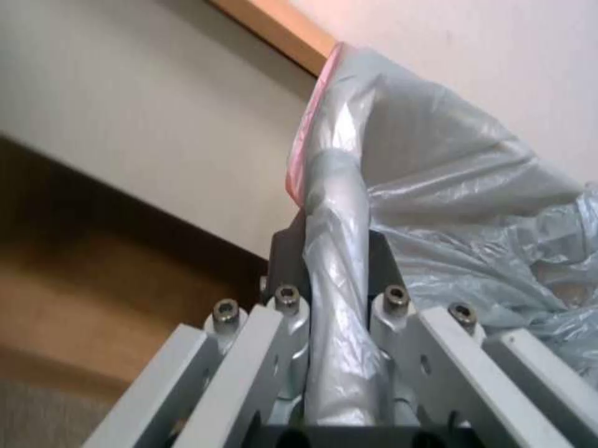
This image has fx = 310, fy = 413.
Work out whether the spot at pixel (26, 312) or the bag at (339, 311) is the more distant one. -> spot at pixel (26, 312)
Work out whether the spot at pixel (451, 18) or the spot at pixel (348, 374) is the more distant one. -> spot at pixel (451, 18)
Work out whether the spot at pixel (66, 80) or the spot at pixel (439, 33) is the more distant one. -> spot at pixel (439, 33)
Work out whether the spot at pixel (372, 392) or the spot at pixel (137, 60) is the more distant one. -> spot at pixel (137, 60)
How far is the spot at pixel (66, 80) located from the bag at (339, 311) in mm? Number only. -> 253
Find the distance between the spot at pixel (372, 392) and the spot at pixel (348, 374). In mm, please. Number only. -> 8
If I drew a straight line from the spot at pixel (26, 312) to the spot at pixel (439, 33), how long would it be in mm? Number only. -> 695
